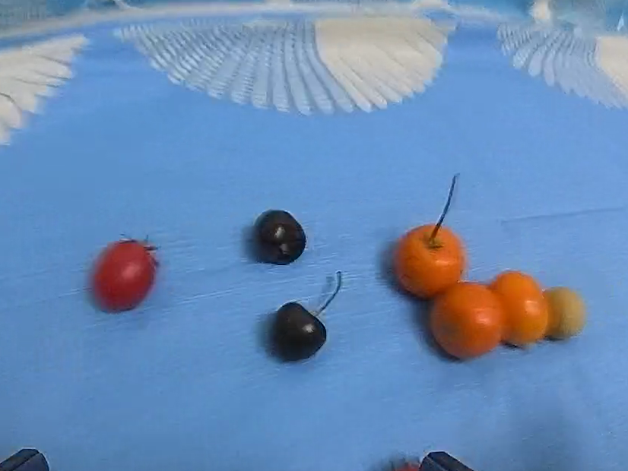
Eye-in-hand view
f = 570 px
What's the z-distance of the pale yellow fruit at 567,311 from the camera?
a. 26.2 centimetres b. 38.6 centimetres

a. 26.2 centimetres

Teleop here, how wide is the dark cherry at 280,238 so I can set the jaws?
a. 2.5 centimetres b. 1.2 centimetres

a. 2.5 centimetres

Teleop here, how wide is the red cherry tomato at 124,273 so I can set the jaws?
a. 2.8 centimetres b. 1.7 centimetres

a. 2.8 centimetres

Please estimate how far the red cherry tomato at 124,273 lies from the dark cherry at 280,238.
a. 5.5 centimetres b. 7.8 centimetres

b. 7.8 centimetres

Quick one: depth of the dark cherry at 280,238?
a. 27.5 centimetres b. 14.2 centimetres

a. 27.5 centimetres

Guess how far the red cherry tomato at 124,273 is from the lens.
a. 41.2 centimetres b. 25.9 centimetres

b. 25.9 centimetres

